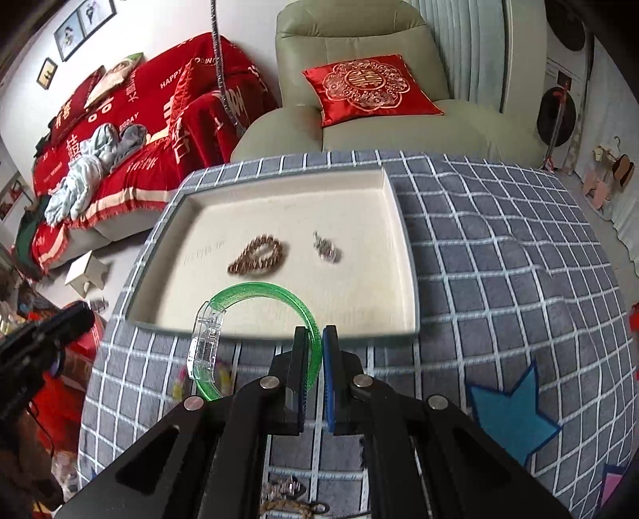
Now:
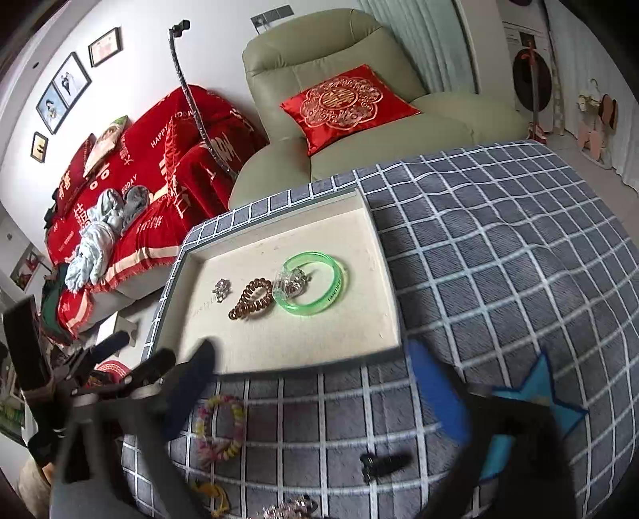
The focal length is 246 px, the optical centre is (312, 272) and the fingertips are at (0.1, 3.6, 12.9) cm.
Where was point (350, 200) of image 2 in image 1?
[371, 177]
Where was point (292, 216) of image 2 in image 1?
[306, 180]
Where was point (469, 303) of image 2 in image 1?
[476, 304]
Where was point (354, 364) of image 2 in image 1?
[361, 343]
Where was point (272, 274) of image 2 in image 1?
[279, 234]
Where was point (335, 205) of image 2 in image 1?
[354, 179]
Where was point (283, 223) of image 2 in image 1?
[296, 185]
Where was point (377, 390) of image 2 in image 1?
[381, 373]
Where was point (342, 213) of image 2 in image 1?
[361, 189]
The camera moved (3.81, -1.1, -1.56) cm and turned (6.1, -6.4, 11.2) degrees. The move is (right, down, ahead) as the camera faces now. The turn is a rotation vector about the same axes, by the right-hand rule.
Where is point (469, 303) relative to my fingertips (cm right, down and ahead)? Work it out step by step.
In image 1: (476, 304)
Lens distortion: too large to triangulate
Estimated depth: about 18.7 cm
Right of the camera: about 14.0 cm
Down from the camera: about 2.7 cm
From the fingertips = (right, down, depth) - fingertips = (14.0, 2.7, 18.7) - (0.1, 3.6, 12.9) = (13.9, -0.9, 5.8) cm
Between the fingers? no
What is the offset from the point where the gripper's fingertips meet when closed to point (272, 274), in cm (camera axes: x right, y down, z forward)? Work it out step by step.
In image 1: (279, 234)
Lens distortion: small
Without the rotation = (279, 234) rotated by (-6.1, 6.4, -11.2) degrees = (303, 265)
Shift in x = 303 - 272 = 31 px
Pixels from centre = 303 - 312 = -9 px
Depth = (focal length * move right - pixels from centre * move ahead) / shift = (246 * 3.81 - (-9) * (-1.56)) / 31 = (937.26 - 14.04) / 31 = 923.22 / 31 = 29.8 cm
Right of the camera = (x - centre x) * depth / focal length = (272 - 312) * 29.8 / 246 = -4.8 cm
Down from the camera = (y - centre y) * depth / focal length = (274 - 272) * 29.8 / 246 = 0.2 cm
From the fingertips = (right, down, depth) - fingertips = (-4.8, 0.2, 29.8) - (0.1, 3.6, 12.9) = (-4.9, -3.4, 16.9) cm
Between the fingers? no
